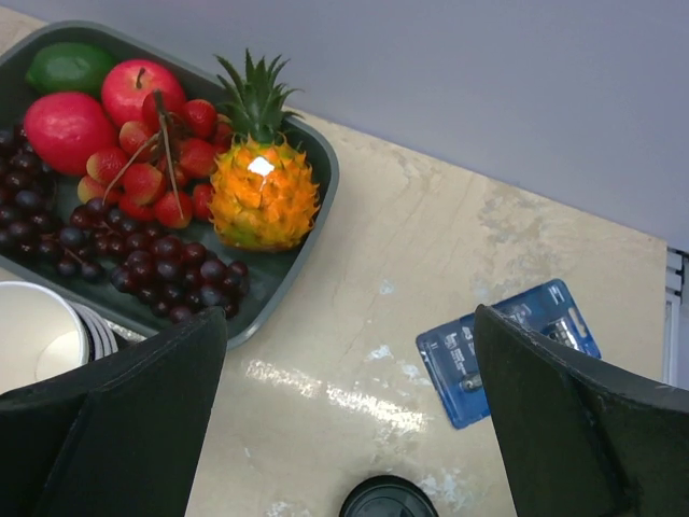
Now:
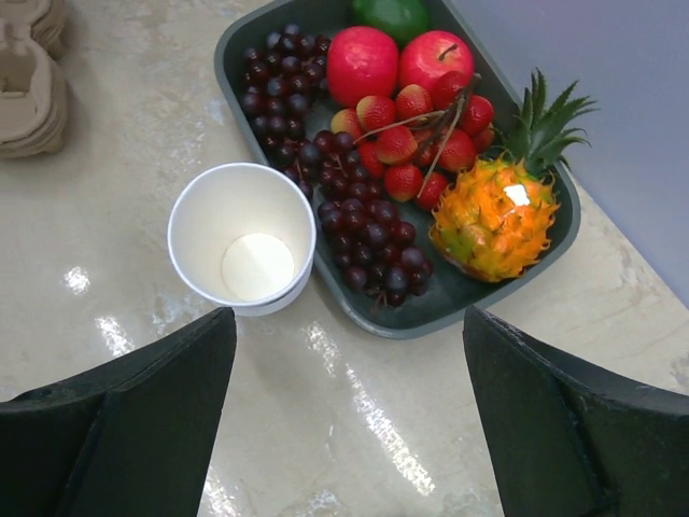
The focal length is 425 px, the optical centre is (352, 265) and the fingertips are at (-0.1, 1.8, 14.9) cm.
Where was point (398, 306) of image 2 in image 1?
[237, 313]
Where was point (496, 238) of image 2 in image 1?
[265, 211]
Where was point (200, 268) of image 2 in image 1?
out of view
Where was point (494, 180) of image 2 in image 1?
[235, 165]
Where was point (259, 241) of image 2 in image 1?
[66, 342]
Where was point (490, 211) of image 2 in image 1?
[247, 193]
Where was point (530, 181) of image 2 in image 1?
[265, 149]
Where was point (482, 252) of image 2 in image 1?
[263, 229]
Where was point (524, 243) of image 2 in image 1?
[292, 201]
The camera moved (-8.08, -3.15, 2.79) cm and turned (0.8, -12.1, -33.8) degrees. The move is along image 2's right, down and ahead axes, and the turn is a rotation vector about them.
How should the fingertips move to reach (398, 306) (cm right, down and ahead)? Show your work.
In image 1: (237, 313)
Lens distortion: small
Without the rotation = (237, 313) rotated by (-0.8, 12.1, 33.8) degrees = (316, 272)
Shift in x = 316 - 398 = -82 px
Pixels from centre = 316 - 352 = -36 px
Depth = (focal length * move right - pixels from centre * move ahead) / shift = (425 * (-8.08) - (-36) * 2.79) / (-82) = (-3434 - (-100.44)) / (-82) = -3333.56 / (-82) = 40.7 cm
Right of the camera = (x - centre x) * depth / focal length = (398 - 352) * 40.7 / 425 = 4.4 cm
Down from the camera = (y - centre y) * depth / focal length = (306 - 265) * 40.7 / 425 = 3.9 cm
Offset = (right, down, depth) - fingertips = (4.4, 3.9, 40.7) - (-0.1, 1.8, 14.9) = (4.5, 2.1, 25.8) cm
Between the fingers? no
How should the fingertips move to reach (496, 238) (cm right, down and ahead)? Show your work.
In image 1: (265, 211)
Lens distortion: small
Without the rotation = (265, 211) rotated by (-0.8, 12.1, 33.8) degrees = (393, 204)
Shift in x = 393 - 496 = -103 px
Pixels from centre = 393 - 352 = 41 px
Depth = (focal length * move right - pixels from centre * move ahead) / shift = (425 * (-8.08) - 41 * 2.79) / (-103) = (-3434 - 114.39) / (-103) = -3548.39 / (-103) = 34.5 cm
Right of the camera = (x - centre x) * depth / focal length = (496 - 352) * 34.5 / 425 = 11.7 cm
Down from the camera = (y - centre y) * depth / focal length = (238 - 265) * 34.5 / 425 = -2.2 cm
Offset = (right, down, depth) - fingertips = (11.7, -2.2, 34.5) - (-0.1, 1.8, 14.9) = (11.8, -4.0, 19.6) cm
Between the fingers? no
